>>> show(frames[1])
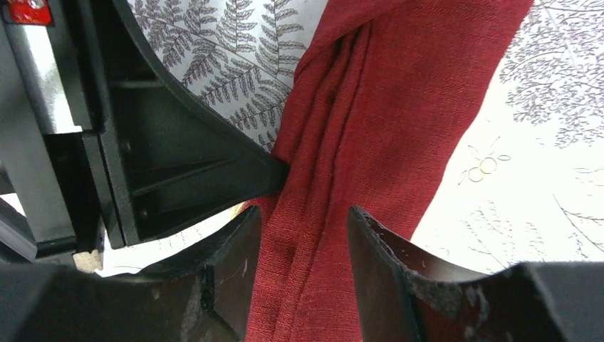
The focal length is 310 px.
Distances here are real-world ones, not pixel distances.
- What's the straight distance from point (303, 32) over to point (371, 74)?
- About 4.1 cm, straight-line.
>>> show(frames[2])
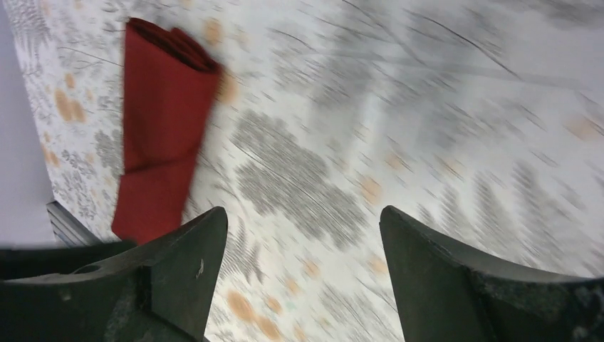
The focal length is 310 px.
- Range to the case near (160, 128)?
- Roughly 27.2 cm.
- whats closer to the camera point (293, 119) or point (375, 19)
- Point (375, 19), I think.
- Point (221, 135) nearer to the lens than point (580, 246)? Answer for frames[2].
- No.
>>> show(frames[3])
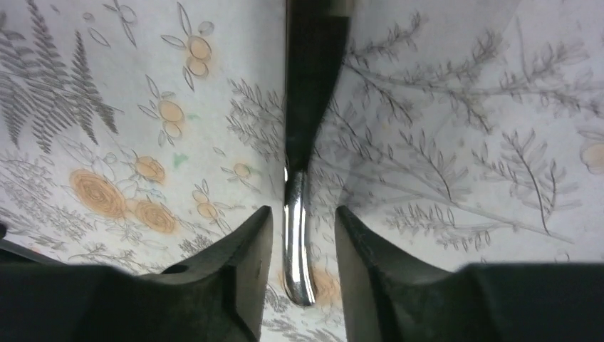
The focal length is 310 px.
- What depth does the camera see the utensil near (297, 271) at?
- It's about 18.3 cm away.
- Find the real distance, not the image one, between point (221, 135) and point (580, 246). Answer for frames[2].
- Approximately 24.4 cm.
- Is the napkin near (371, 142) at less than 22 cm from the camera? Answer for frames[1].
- Yes.
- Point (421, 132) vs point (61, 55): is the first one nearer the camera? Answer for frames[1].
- No.
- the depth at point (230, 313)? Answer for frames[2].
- Point (230, 313) sits about 35.8 cm away.
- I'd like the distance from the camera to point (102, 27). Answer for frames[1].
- Estimated at 9.3 cm.
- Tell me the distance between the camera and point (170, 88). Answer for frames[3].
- Looks like 13.6 cm.
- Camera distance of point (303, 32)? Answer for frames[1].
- 15.8 cm, roughly.
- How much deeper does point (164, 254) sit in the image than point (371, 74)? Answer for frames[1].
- Point (164, 254) is 4.8 cm farther back.
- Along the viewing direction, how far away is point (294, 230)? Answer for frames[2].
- Its depth is about 25.3 cm.
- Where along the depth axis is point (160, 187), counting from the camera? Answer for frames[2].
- Roughly 30.8 cm.
